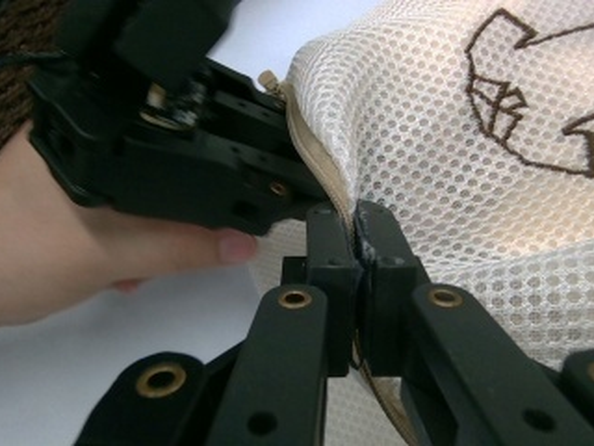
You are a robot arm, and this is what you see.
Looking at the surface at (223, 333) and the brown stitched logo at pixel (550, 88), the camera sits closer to the brown stitched logo at pixel (550, 88).
